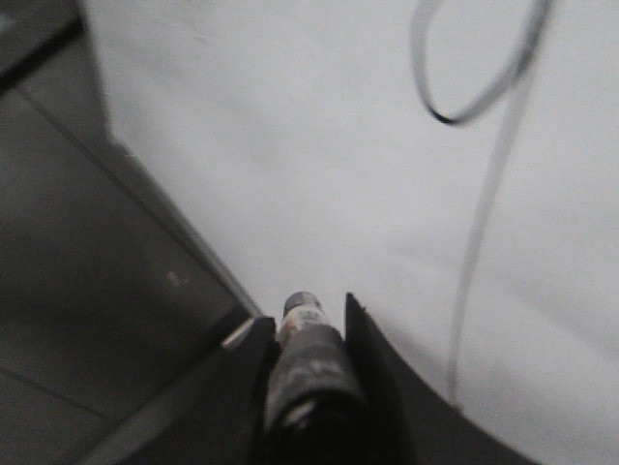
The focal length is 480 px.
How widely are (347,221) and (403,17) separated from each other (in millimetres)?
124

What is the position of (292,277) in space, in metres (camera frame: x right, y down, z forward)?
(-0.011, 0.045, 0.378)

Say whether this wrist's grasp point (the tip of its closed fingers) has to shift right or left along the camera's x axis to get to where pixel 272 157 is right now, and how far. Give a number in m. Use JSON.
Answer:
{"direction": "left", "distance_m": 0.028}

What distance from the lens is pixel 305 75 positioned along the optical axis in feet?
0.927

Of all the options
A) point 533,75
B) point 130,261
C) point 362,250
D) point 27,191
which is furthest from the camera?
point 130,261

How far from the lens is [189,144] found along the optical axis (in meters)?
0.475

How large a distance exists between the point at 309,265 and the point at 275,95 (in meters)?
0.123

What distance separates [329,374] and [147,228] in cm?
95.7

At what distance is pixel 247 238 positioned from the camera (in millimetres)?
430

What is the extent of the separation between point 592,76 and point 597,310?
8.4cm

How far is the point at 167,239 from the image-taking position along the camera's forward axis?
102.8 centimetres

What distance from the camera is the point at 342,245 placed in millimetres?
306

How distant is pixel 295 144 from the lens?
31.5cm

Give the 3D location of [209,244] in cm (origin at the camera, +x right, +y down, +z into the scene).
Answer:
(-10.8, 2.6, 53.0)

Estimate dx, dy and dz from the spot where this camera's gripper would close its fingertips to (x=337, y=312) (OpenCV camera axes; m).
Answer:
(0.019, 0.033, 0.223)

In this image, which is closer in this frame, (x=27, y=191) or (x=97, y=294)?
(x=27, y=191)

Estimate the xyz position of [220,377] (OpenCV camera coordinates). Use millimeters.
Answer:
(-15, 27, 84)

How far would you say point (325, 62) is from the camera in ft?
0.863

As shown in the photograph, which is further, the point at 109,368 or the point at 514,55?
the point at 109,368

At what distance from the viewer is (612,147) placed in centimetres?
15.8

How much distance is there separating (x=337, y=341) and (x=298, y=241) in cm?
25.7

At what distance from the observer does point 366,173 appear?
26.6 centimetres

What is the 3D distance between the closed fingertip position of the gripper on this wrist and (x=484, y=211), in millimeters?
124

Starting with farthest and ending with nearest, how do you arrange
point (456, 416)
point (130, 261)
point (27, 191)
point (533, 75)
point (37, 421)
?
1. point (37, 421)
2. point (130, 261)
3. point (27, 191)
4. point (533, 75)
5. point (456, 416)

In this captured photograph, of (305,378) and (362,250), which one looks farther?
(362,250)

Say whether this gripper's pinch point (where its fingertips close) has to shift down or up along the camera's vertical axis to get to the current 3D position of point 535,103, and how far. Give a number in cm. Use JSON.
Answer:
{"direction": "up", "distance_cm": 7.5}

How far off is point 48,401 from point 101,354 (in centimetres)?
16.0
